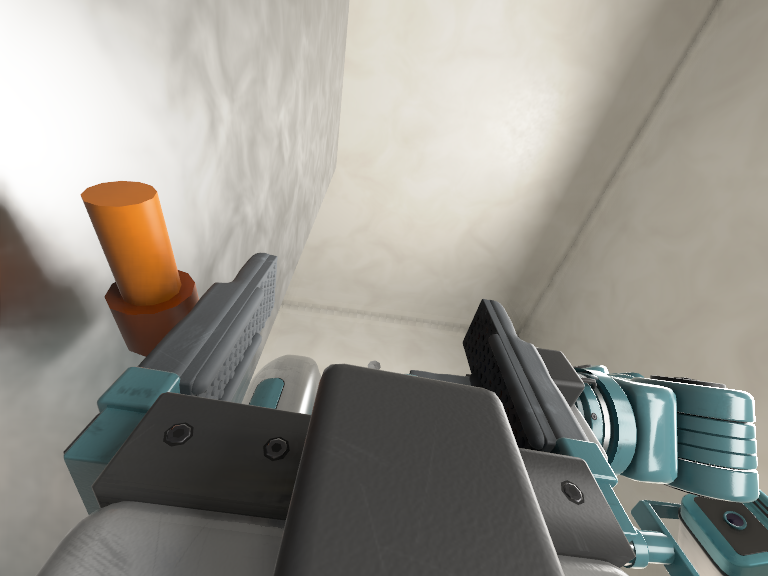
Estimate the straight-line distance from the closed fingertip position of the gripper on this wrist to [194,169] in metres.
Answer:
0.14

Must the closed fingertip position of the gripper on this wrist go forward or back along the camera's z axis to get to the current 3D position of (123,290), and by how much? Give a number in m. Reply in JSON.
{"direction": "back", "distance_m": 0.038}

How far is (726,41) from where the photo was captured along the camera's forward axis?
2.23 metres

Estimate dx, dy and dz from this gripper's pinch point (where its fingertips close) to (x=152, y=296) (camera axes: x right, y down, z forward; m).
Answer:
(-0.082, -0.004, -0.035)

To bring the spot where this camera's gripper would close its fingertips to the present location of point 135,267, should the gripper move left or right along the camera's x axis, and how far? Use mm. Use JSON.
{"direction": "left", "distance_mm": 82}

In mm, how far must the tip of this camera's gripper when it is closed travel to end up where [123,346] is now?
123

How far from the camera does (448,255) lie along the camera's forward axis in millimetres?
3654

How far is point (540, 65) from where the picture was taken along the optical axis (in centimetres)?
258.2

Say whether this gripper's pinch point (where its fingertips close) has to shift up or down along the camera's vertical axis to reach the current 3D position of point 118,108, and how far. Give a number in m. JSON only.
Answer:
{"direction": "up", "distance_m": 0.080}

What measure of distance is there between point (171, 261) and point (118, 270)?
0.053 feet

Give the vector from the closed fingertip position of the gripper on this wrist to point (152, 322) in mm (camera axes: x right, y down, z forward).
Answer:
(-83, 6, -34)

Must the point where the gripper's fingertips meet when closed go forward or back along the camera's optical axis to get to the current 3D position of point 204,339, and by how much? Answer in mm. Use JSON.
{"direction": "back", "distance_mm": 64}

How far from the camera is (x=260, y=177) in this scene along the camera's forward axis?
12.67 inches

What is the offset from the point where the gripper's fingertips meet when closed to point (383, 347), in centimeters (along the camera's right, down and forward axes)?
(-0.2, 68.1, 366.8)

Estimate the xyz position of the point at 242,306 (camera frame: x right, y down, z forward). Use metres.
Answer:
(-0.048, 0.006, 0.111)

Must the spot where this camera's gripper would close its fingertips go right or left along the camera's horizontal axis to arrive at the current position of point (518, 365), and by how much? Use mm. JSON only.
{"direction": "right", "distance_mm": 51}

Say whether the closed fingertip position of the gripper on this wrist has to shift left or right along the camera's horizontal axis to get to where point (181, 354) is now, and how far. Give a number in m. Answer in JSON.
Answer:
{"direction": "left", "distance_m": 0.050}

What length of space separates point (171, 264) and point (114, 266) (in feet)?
0.06

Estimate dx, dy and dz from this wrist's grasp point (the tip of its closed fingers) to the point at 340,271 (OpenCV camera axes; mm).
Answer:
(-497, -197, 3650)

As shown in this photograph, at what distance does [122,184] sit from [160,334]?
0.182 ft
